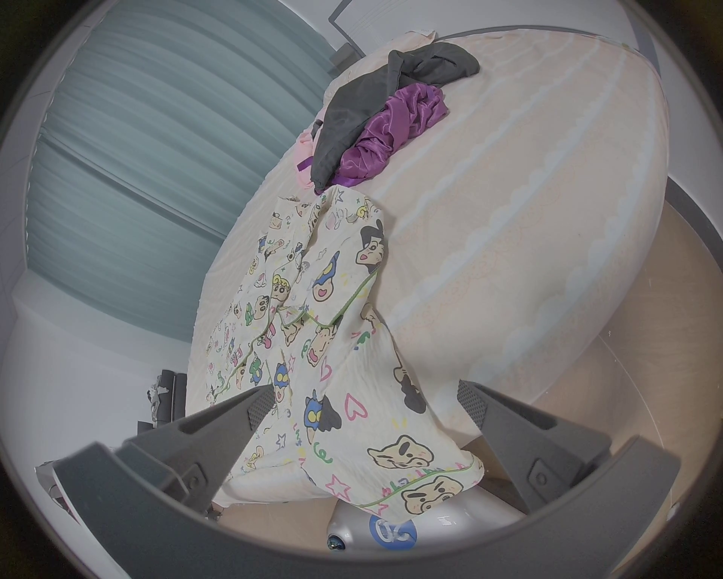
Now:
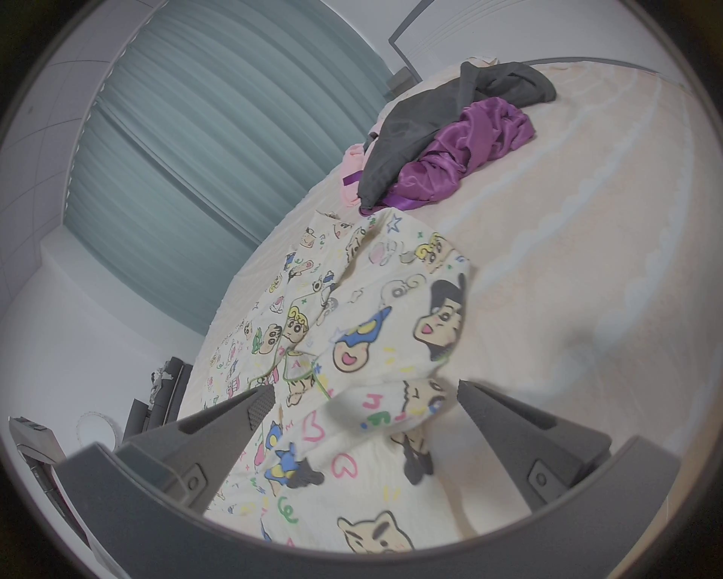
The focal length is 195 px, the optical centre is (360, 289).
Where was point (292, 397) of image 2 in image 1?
[289, 338]
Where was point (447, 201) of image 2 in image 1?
[378, 176]
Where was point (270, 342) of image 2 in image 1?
[261, 309]
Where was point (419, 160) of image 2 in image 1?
[355, 146]
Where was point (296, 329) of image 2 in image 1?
[281, 290]
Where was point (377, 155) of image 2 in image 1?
[323, 143]
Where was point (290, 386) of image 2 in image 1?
[285, 331]
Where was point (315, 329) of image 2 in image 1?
[296, 286]
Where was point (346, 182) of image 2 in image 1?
[300, 168]
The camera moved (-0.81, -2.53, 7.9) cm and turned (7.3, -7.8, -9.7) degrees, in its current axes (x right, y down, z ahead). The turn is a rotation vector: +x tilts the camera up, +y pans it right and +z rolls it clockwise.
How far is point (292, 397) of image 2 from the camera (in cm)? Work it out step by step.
In image 1: (289, 338)
Lens distortion: too large to triangulate
Depth by eye: about 16.5 cm
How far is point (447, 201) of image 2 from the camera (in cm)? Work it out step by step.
In image 1: (378, 176)
Lens distortion: too large to triangulate
Depth by eye: about 19.3 cm
